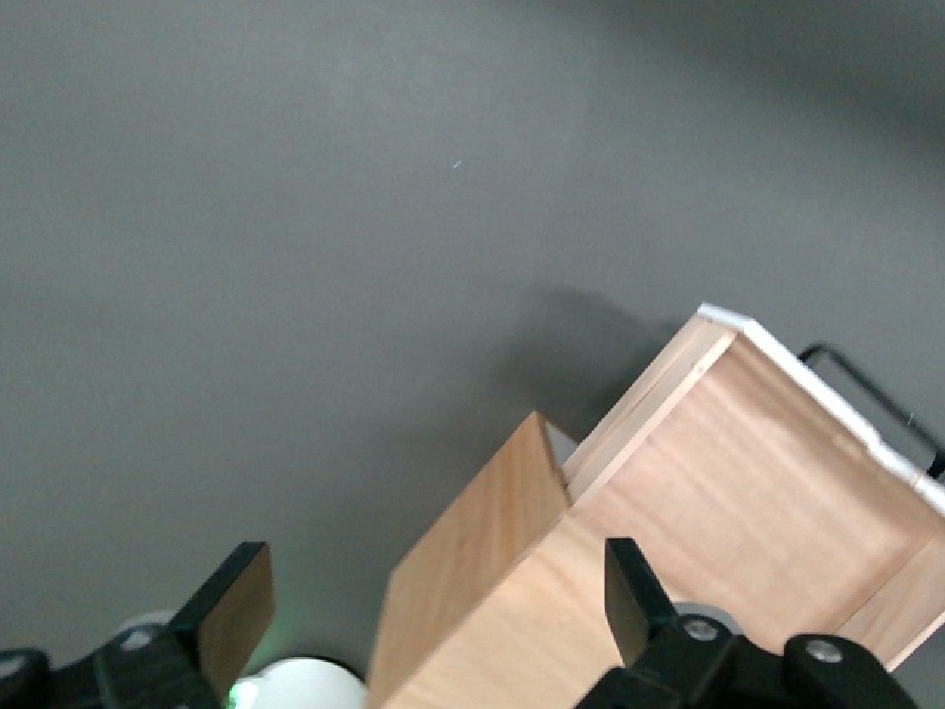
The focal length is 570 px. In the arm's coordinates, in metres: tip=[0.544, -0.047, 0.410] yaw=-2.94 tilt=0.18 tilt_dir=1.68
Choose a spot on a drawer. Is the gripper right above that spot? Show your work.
Drawer: pixel (739, 488)
Where the gripper would land: (473, 313)
Gap right in the image ≈ 0.234 m
Gap up in the image ≈ -0.141 m
Image right, in the arm's axes = (cos(yaw), sin(yaw)) = (cos(-2.94), sin(-2.94)) = (-0.980, -0.200)
Image up, in the arm's axes = (-sin(yaw), cos(yaw)) = (0.200, -0.980)
Move = gap right × image right + gap up × image up = 0.234 × (-0.980, -0.200) + (-0.141) × (0.200, -0.980) = (-0.258, 0.091) m
Goal = tip + move = (0.544, -0.047) + (-0.258, 0.091) = (0.286, 0.044) m
Length of the move = √((-0.258)² + 0.091²) = 0.274 m
Lined up (within 0.02 m)? 0.274 ≥ 0.02, so no
